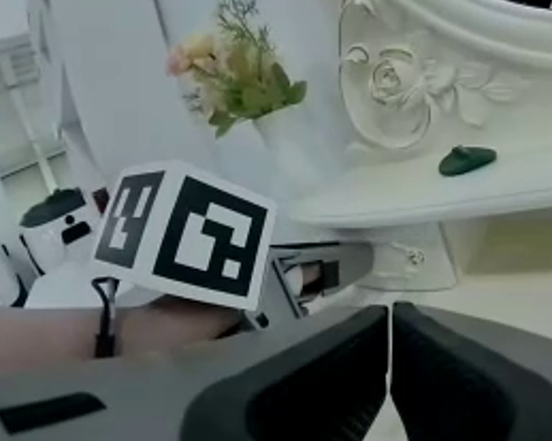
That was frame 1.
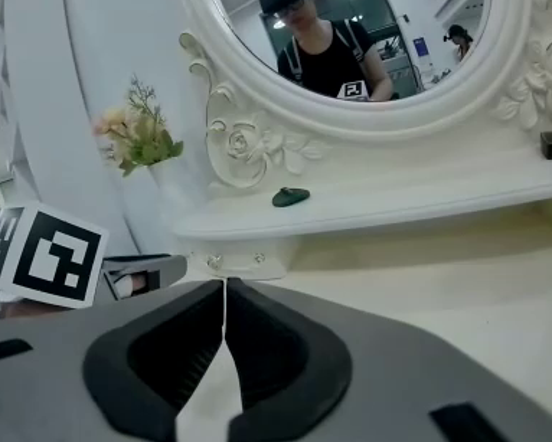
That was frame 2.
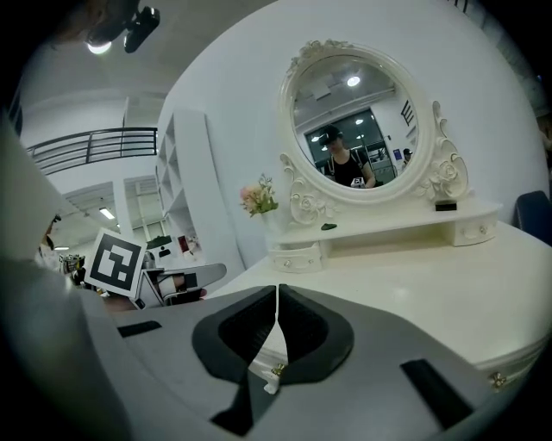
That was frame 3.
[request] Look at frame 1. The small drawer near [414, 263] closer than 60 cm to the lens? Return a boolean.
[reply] true
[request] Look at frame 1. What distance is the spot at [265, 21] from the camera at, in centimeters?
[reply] 31.7 cm
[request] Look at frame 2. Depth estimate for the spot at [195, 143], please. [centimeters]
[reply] 42.4 cm
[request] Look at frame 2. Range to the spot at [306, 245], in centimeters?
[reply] 35.8 cm
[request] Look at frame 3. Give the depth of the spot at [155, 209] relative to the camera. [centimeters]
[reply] 308.7 cm
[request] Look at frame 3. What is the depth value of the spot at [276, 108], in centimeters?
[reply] 48.3 cm
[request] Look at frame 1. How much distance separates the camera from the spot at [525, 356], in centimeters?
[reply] 6.4 cm
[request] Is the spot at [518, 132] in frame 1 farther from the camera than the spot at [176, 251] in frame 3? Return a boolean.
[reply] false
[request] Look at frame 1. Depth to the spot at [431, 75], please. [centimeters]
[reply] 26.9 cm
